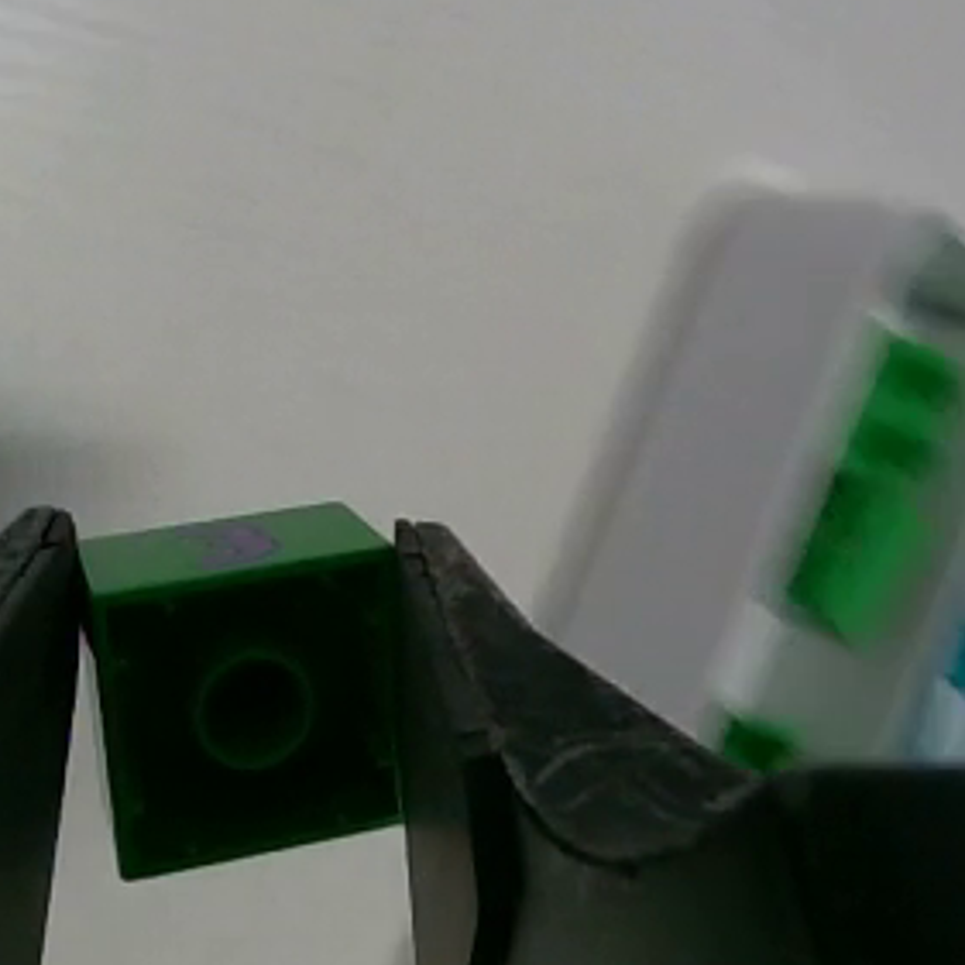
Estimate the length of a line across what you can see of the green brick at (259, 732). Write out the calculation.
Real size ≈ 3.4 cm
Opposite edges: (231, 520), (275, 850)
Size in the image = sqrt((275 - 231)^2 + (850 - 520)^2) = 333 px
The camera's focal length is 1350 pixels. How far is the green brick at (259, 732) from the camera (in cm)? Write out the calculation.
Depth = focal length * real size / size in the image = 1350 * 3.4 / 333 = 13.8 cm
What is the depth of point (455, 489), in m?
0.246
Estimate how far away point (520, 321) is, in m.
0.245
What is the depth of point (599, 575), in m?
0.274
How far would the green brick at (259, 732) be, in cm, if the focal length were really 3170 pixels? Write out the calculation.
Depth = focal length * real size / size in the image = 3170 * 3.4 / 333 = 32.4 cm
